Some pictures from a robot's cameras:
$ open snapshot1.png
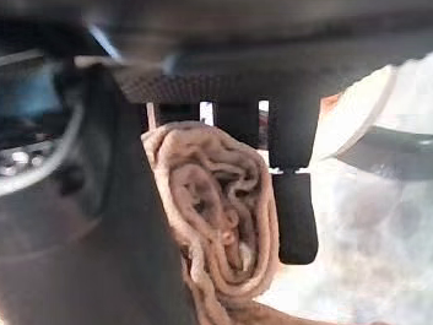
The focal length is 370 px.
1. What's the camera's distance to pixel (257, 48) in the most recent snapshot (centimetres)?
Approximately 6.0 cm
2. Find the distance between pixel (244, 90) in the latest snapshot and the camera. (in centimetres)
Approximately 8.0 cm
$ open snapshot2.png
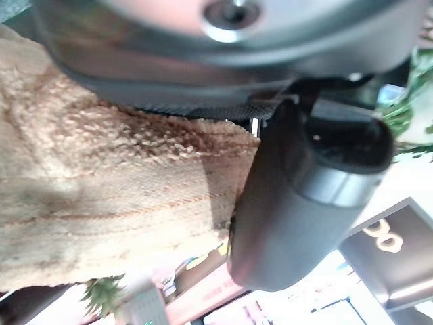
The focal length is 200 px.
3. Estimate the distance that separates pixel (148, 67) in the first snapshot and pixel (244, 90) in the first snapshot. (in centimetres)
Approximately 2.4 cm
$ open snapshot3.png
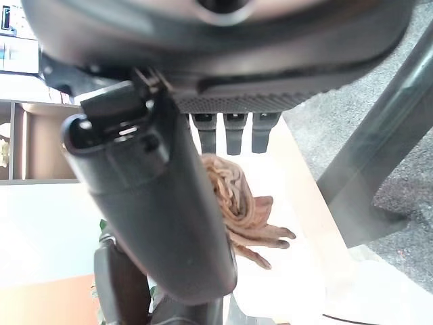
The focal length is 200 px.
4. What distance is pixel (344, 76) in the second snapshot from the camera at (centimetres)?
Approximately 5.1 cm
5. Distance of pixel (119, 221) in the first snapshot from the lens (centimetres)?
Approximately 6.1 cm
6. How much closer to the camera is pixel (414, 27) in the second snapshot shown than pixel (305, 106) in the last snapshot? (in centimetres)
66.9 cm
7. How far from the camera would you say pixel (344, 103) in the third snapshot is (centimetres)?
Approximately 58.4 cm
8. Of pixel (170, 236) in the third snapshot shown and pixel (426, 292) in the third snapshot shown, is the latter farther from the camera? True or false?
True
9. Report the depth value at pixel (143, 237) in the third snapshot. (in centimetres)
Approximately 6.6 cm
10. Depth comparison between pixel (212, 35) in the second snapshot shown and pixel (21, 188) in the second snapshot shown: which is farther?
Pixel (21, 188) in the second snapshot shown
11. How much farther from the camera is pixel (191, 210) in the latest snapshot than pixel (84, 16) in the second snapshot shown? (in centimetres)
2.6 cm
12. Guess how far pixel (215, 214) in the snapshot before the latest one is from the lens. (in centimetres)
Approximately 7.9 cm
